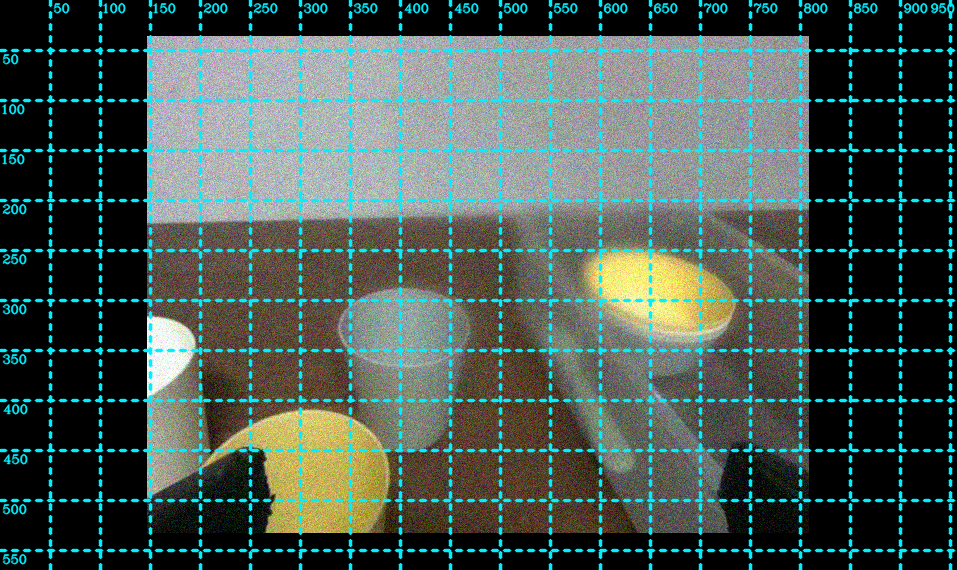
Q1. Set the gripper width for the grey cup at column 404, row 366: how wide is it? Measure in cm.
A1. 6.7cm.

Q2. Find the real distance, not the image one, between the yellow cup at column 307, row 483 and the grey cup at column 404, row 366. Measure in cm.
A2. 7.4cm.

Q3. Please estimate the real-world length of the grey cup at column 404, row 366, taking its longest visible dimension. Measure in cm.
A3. 10.4cm.

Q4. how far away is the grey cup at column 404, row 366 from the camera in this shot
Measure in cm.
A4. 25.2cm.

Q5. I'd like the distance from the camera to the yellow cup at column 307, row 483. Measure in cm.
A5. 23.4cm.

